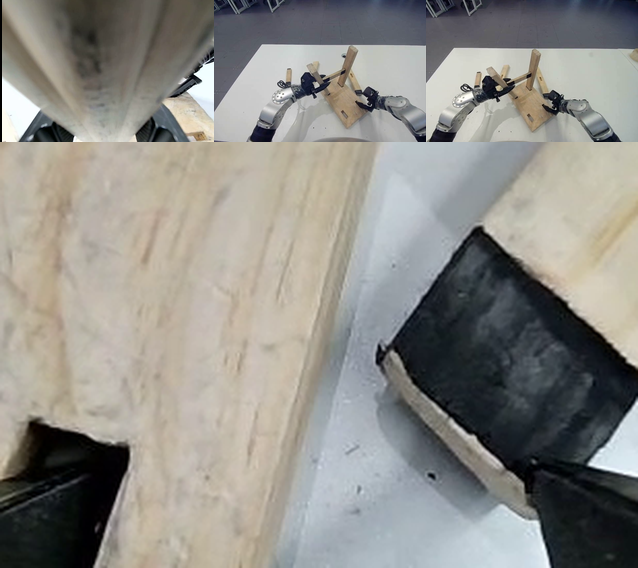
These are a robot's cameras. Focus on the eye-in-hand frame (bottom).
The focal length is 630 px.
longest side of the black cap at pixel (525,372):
3.5 centimeters
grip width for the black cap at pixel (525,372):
2.4 centimeters
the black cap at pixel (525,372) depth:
9.6 centimeters
